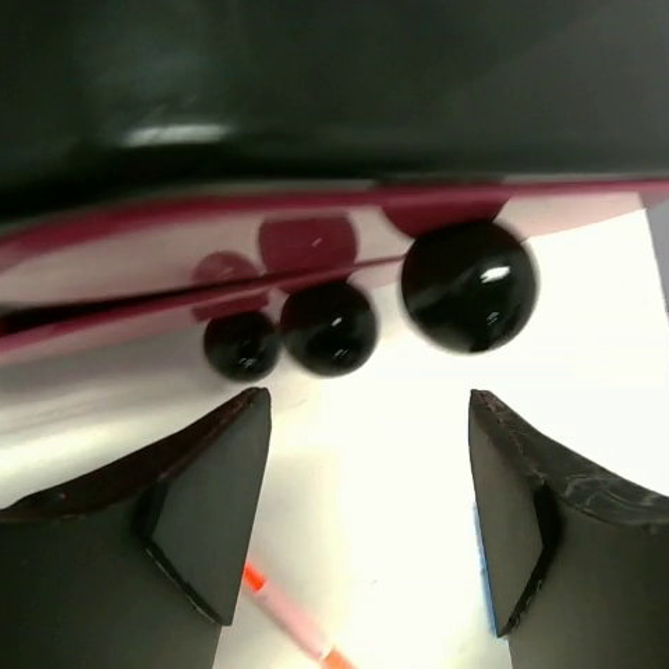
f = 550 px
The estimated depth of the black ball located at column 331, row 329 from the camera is 16.1 cm.
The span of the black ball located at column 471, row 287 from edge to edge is 2.9 cm.
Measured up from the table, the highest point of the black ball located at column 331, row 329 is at 10.2 cm.
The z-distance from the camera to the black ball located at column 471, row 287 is 10.8 cm.
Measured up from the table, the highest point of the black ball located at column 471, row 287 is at 16.6 cm.
